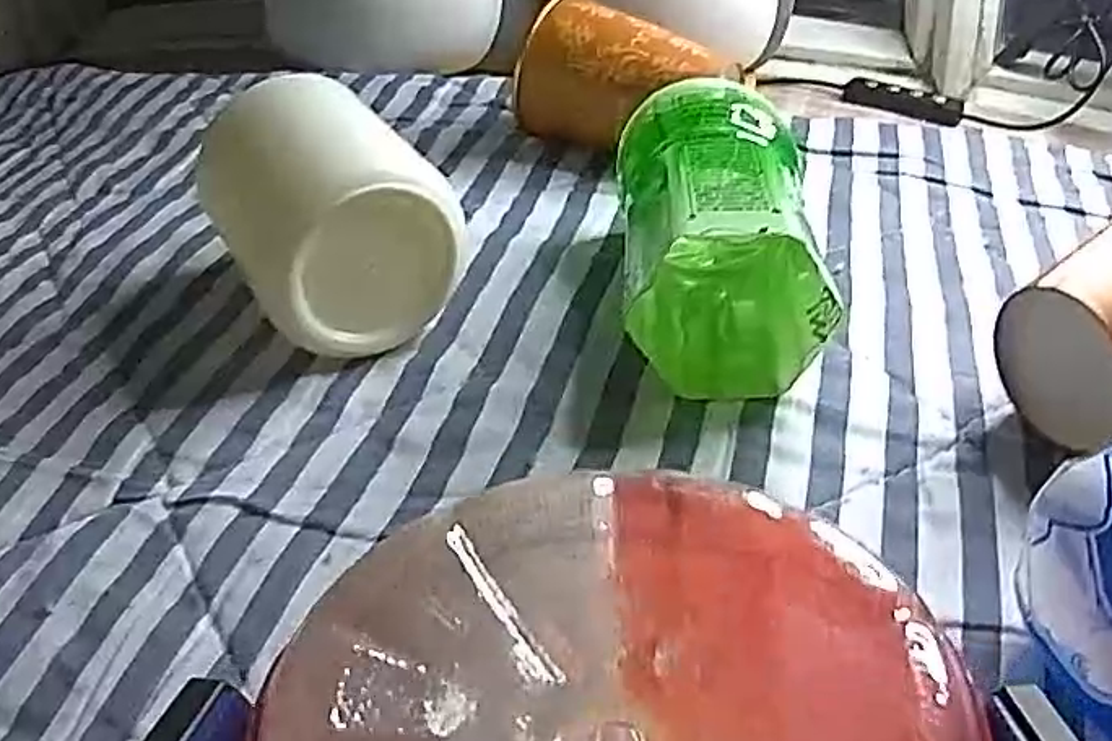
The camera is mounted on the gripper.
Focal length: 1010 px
Along the camera's viewing axis, the white cup at (x=345, y=234) is 12 in out.
In reality, the white cup at (x=345, y=234) is 3 in wide.
